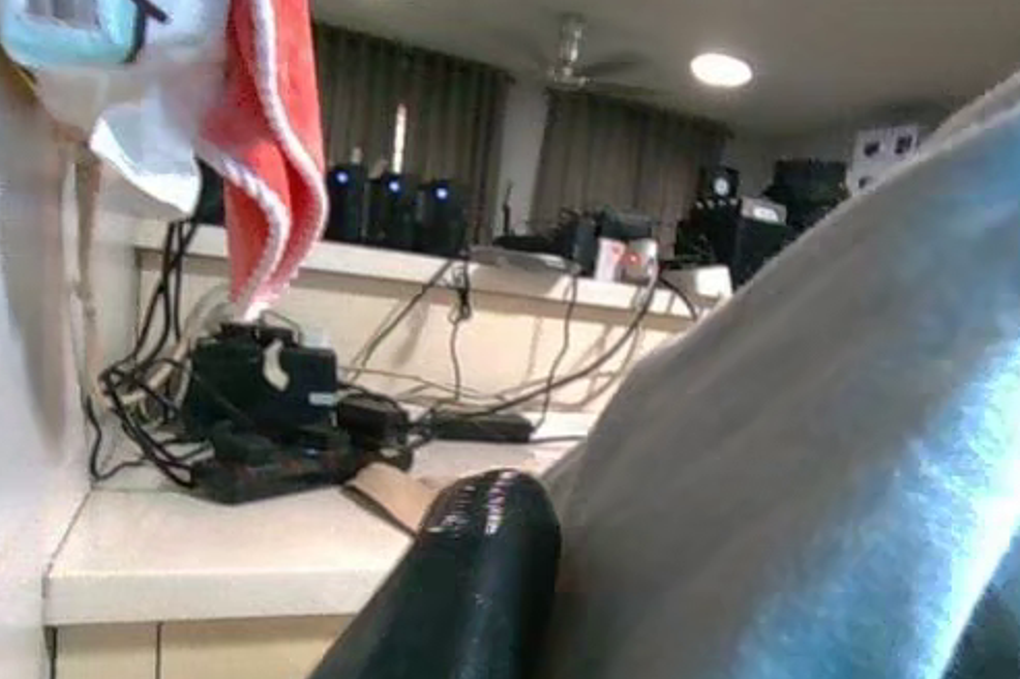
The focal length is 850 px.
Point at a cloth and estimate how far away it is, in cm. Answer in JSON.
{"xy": [259, 141], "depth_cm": 44.0}
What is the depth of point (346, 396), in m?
0.943
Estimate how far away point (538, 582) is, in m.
0.077
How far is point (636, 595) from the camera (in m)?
0.072
